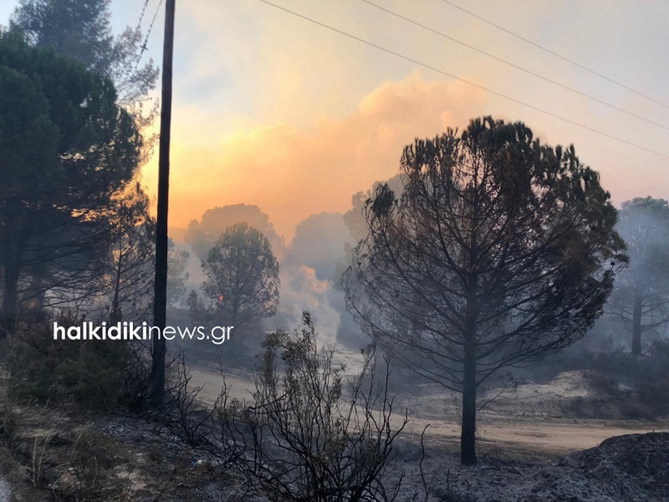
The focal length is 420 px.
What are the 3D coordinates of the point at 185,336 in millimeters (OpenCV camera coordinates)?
(-12539, 7175, 35594)

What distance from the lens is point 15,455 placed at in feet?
16.7

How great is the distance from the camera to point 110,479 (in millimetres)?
4738

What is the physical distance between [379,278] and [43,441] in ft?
27.0

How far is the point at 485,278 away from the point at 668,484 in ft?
17.7

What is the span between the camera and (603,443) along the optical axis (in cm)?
1004

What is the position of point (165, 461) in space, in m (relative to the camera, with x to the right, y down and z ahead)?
(-2.28, 2.83, 5.68)

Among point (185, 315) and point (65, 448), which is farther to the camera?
point (185, 315)

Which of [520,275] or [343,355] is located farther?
[343,355]

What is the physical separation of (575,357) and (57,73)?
108 ft

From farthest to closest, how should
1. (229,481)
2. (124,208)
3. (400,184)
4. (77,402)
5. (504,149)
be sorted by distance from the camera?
(400,184) > (124,208) > (504,149) > (77,402) > (229,481)

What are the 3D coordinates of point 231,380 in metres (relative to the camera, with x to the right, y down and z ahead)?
(-6.54, 8.16, 26.66)

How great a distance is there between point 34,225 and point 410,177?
12950 millimetres

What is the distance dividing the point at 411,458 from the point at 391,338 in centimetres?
366

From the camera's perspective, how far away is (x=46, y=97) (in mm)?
14320

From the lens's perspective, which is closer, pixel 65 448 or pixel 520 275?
pixel 65 448

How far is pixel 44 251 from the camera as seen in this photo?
51.2 feet

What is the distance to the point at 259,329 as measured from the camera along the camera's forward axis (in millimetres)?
40594

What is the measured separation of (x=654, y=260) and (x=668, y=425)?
15358mm

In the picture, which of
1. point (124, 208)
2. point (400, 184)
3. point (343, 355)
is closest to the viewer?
point (124, 208)

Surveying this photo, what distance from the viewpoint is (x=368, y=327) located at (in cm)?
1361

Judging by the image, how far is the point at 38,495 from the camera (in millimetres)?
4250

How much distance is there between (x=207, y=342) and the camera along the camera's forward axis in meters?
35.4
